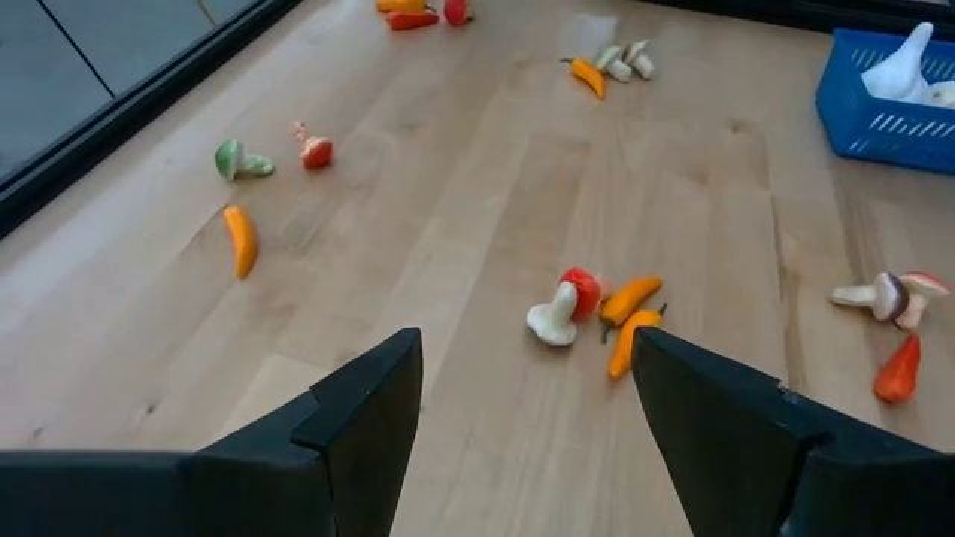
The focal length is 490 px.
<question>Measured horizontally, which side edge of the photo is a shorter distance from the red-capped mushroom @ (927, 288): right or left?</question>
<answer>right</answer>
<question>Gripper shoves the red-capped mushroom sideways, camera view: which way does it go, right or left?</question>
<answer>right</answer>
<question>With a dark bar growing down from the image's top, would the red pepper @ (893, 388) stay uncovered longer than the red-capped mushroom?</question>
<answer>yes</answer>
